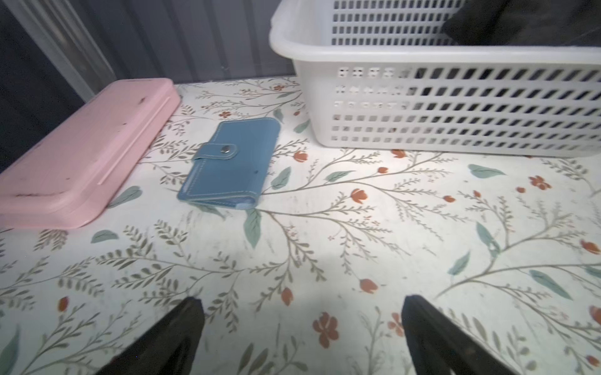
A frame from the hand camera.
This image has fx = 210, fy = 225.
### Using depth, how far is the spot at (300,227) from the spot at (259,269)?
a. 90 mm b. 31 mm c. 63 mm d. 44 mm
d.

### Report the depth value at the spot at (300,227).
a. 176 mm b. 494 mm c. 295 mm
a.

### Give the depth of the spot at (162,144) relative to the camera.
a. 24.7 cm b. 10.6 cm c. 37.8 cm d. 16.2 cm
a.

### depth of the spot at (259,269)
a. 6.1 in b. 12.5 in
a.

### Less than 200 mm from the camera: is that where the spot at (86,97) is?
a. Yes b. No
b.

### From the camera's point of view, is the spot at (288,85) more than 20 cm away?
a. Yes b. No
a.

